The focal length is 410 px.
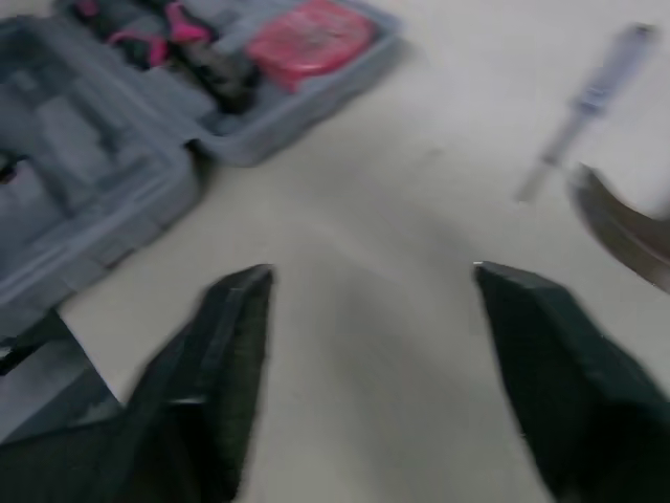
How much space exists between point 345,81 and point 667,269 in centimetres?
15.7

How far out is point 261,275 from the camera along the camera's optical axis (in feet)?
0.30

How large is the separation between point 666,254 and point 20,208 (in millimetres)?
264

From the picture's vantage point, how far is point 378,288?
150mm

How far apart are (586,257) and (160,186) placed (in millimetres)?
172

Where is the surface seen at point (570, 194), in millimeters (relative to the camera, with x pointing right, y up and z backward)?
(98, 23, -168)

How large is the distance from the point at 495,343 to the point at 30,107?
25.8cm

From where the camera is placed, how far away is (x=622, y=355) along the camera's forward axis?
61mm

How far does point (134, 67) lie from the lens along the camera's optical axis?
0.22m

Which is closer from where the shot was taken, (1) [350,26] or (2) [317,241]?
(2) [317,241]

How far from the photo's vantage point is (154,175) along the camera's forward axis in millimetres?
180

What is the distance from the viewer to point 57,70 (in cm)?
23.0

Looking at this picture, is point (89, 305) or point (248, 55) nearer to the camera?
point (89, 305)

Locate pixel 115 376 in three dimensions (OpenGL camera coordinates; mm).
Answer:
(-79, -46, -146)

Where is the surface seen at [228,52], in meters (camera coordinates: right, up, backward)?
(-0.058, 0.108, -0.224)

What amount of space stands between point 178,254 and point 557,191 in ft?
0.53

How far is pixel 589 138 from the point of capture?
18.2 cm

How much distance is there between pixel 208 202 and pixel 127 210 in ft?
0.11

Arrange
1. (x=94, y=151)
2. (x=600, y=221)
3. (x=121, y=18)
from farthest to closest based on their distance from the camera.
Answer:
(x=121, y=18) > (x=94, y=151) > (x=600, y=221)

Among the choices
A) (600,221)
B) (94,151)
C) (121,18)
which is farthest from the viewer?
(121,18)

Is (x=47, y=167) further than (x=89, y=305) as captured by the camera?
Yes

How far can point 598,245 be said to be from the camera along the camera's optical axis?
15.5 centimetres

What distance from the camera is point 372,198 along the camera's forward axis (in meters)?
0.18
